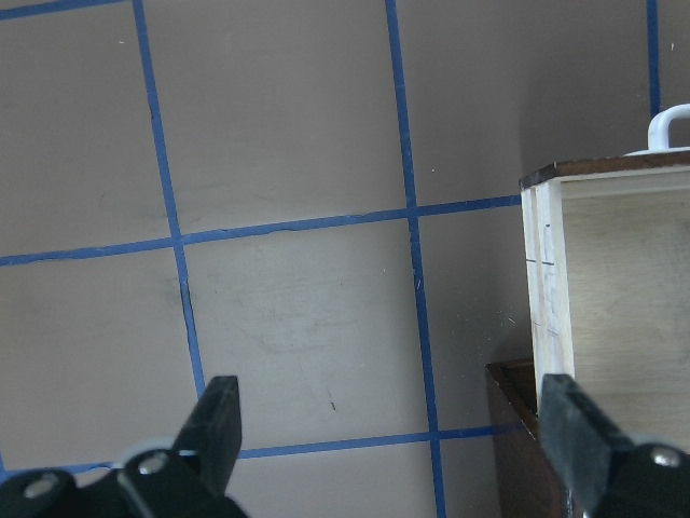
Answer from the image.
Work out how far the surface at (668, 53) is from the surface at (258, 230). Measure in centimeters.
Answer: 42.7
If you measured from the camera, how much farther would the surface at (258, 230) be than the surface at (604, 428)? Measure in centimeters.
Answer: 39.5
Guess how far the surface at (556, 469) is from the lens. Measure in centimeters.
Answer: 13.0
